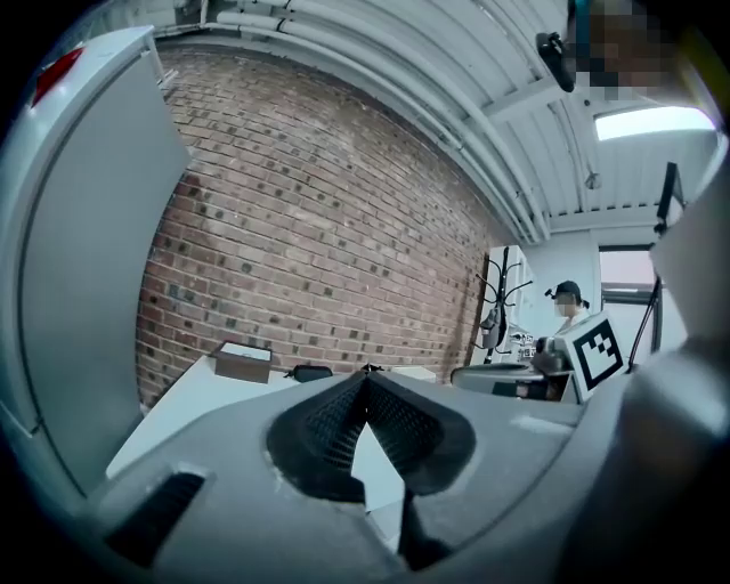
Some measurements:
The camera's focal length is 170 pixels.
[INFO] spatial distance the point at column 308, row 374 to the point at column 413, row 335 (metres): 0.67
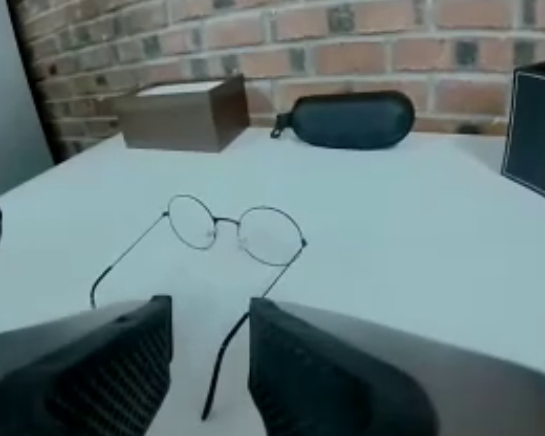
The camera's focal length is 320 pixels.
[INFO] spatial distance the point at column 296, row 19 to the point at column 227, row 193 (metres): 0.29
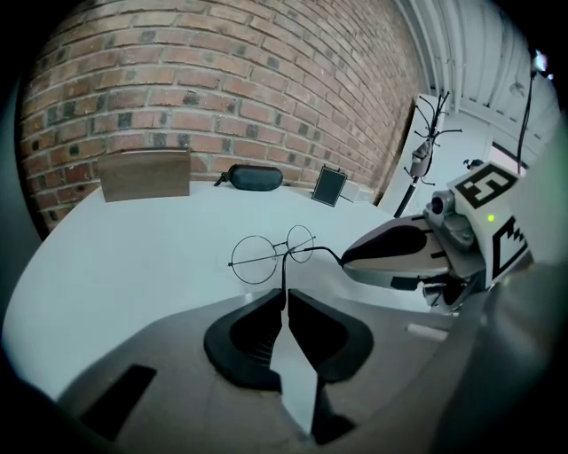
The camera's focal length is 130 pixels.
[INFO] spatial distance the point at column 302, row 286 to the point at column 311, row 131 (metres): 0.55
